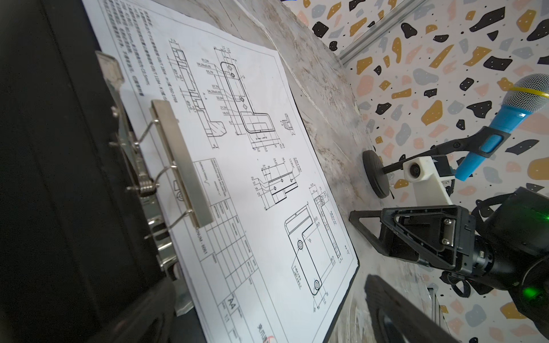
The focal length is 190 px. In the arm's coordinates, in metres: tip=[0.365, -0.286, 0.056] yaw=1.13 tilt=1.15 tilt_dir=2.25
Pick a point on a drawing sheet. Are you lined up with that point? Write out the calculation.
Drawing sheet: pixel (269, 263)
Spot straight below the gripper: (222, 292)
Error right in the picture ≈ 0.041 m
Error up in the picture ≈ 0.018 m
Picture right, in the arm's axes = (cos(yaw), sin(yaw)) = (cos(1.13), sin(1.13)) = (0.427, 0.904)
Picture up, in the arm's axes = (-sin(yaw), cos(yaw)) = (-0.904, 0.427)
Move = error right · picture right + error up · picture up = 0.041 · (0.427, 0.904) + 0.018 · (-0.904, 0.427) = (0.001, 0.045) m
New position = tip + move = (0.365, -0.286) + (0.001, 0.045) = (0.366, -0.241) m
Distance to move = √(0.001² + 0.045²) = 0.045 m
Lined up (within 0.02 m)? 0.045 ≥ 0.02, so no
